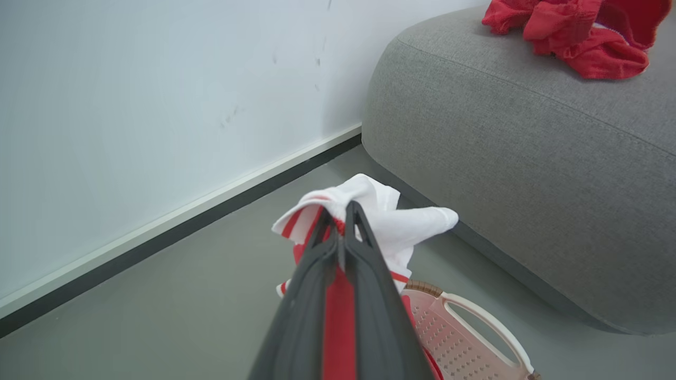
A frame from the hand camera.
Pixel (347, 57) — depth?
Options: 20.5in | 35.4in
20.5in

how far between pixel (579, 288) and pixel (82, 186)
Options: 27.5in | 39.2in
27.5in

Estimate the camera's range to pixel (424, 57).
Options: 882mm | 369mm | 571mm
369mm

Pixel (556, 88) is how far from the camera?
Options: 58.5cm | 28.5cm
28.5cm

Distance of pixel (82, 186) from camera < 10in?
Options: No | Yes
No

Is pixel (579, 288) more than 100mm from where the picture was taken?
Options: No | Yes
Yes

